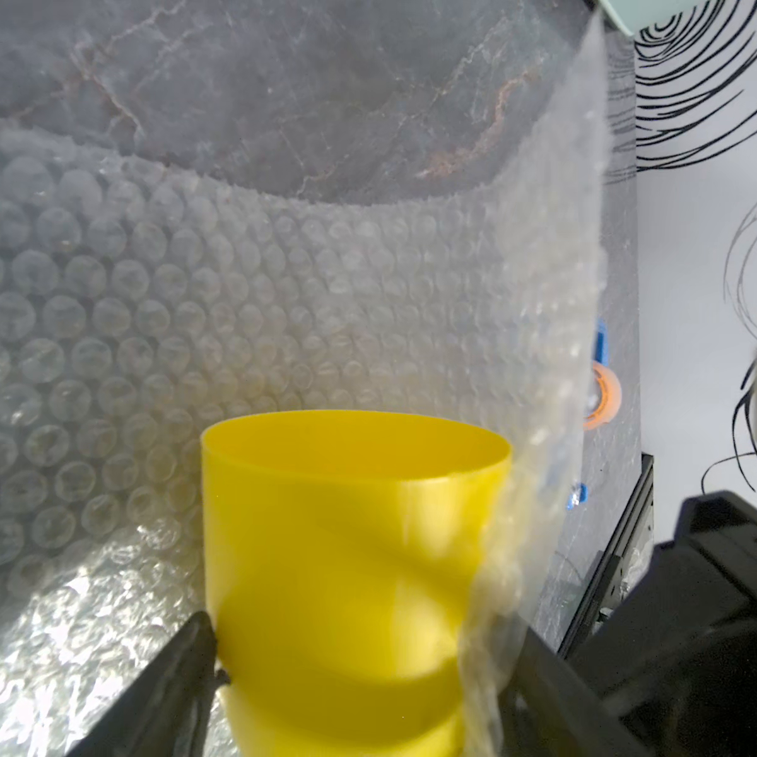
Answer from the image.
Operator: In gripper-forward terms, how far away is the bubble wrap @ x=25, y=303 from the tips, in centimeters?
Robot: approx. 3.1 cm
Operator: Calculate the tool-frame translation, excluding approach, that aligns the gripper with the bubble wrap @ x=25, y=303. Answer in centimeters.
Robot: left by 7.4 cm; up by 5.9 cm
